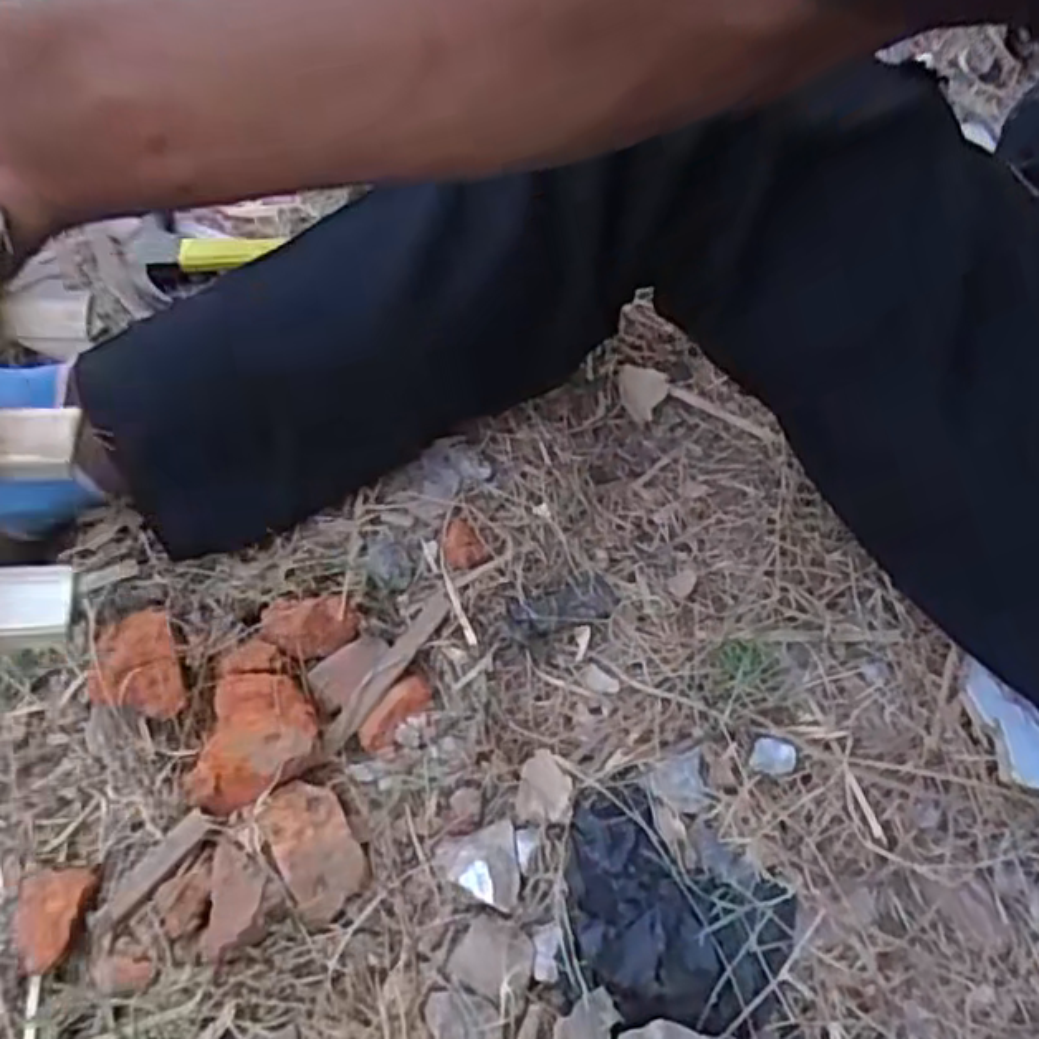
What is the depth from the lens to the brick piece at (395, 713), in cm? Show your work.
Edge pixels: (361, 746), (428, 681)
True span across the line of sight ~ 4.7 cm
Apparent span = sqrt((428 - 361)**2 + (746 - 681)**2) = 93 px
Focal length ~ 940 px
Depth = focal length * true span / apparent span = 940 * 4.7 / 93 = 47.5 cm
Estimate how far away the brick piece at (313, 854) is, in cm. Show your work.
Edge pixels: (280, 789), (340, 913)
True span across the line of sight ~ 6.3 cm
Apparent span = sqrt((340 - 280)**2 + (913 - 789)**2) = 138 px
Depth = focal length * true span / apparent span = 940 * 6.3 / 138 = 42.9 cm
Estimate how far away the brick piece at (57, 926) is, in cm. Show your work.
Edge pixels: (78, 866), (28, 976)
True span across the line of sight ~ 5.3 cm
Apparent span = sqrt((78 - 28)**2 + (976 - 866)**2) = 121 px
Depth = focal length * true span / apparent span = 940 * 5.3 / 121 = 41.2 cm
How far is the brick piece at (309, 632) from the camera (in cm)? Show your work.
Edge pixels: (260, 634), (359, 623)
True span across the line of sight ~ 5.1 cm
Apparent span = sqrt((359 - 260)**2 + (634 - 623)**2) = 100 px
Depth = focal length * true span / apparent span = 940 * 5.1 / 100 = 47.9 cm
